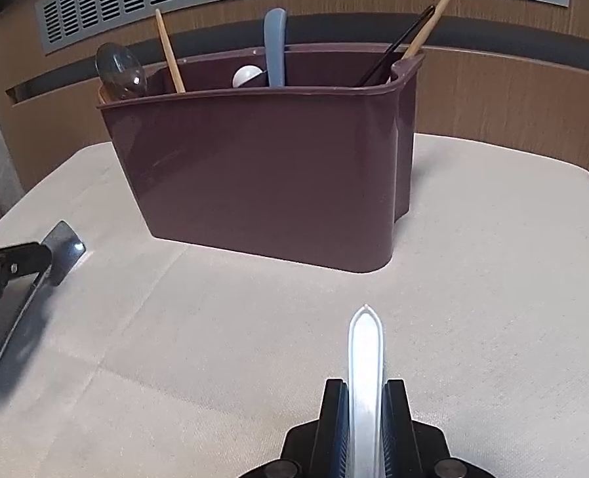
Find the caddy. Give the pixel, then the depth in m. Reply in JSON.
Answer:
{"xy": [261, 172], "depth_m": 0.205}

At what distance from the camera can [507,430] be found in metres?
0.133

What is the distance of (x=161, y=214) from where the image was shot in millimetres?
264

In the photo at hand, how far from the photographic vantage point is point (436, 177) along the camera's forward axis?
0.292m

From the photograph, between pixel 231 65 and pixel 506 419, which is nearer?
pixel 506 419

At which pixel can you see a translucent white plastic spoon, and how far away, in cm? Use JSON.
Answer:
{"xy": [364, 434], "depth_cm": 11.9}

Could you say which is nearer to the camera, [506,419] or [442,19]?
[506,419]

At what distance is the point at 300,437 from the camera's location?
8.9cm

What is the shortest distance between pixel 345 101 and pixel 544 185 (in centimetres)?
20.4

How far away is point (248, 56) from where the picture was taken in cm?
24.9

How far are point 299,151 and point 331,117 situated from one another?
25mm

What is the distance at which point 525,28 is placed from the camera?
0.261 metres

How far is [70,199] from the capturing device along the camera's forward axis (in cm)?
37.2

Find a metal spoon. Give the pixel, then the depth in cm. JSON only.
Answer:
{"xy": [121, 70], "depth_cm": 23.2}

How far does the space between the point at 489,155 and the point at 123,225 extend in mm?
308

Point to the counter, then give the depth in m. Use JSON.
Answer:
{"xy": [497, 303], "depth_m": 0.189}

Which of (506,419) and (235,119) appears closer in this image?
(506,419)

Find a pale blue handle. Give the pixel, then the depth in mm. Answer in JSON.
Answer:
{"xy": [274, 47], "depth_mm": 233}

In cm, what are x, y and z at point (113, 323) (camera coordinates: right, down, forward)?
(-10.9, 4.6, 22.0)

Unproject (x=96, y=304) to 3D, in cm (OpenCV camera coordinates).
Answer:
(-12.9, 3.8, 23.6)

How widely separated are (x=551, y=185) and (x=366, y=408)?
0.252 metres

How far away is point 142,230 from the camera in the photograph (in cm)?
29.5
